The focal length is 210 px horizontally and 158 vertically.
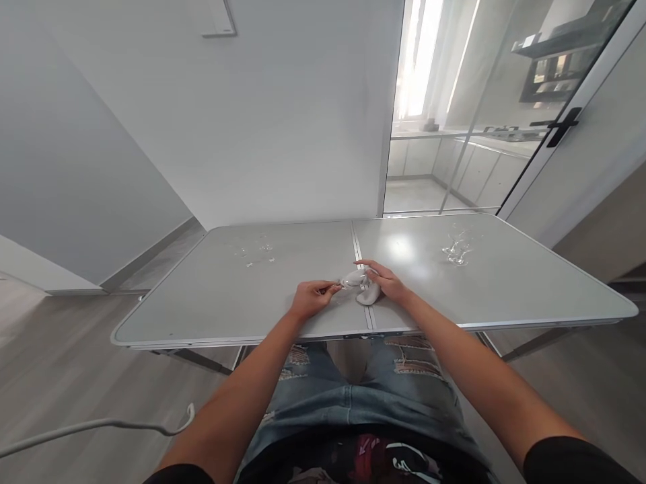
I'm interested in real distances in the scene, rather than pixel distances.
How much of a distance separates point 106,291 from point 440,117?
3920 mm

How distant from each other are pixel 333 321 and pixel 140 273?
2.155 m

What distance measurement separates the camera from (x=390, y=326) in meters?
0.452

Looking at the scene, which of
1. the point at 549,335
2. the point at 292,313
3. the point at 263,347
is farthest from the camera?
the point at 549,335

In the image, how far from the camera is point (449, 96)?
2.228 m

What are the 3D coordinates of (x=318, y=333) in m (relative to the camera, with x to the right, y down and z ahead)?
(-0.009, 0.268, 0.464)

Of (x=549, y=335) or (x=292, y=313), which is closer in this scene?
(x=292, y=313)

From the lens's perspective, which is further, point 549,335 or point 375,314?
point 549,335

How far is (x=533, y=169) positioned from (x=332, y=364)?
4.473ft

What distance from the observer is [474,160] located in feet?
6.217

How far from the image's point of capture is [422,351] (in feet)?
1.531

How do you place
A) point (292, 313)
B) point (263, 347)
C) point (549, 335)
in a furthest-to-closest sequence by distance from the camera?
point (549, 335) > point (292, 313) > point (263, 347)

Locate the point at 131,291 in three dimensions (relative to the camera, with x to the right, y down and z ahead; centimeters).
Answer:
(-137.1, 47.4, 163.5)

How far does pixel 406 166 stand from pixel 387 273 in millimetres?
2915

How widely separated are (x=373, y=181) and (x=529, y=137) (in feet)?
6.676

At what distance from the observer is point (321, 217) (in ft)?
2.232

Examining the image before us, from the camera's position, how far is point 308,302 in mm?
462

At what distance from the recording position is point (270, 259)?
70.0cm

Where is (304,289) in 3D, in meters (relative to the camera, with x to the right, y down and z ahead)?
(-0.040, 0.141, 0.473)

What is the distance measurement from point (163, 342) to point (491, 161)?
255.1 cm

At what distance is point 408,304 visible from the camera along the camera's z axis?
43.7 centimetres

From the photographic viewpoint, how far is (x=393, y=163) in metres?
2.778
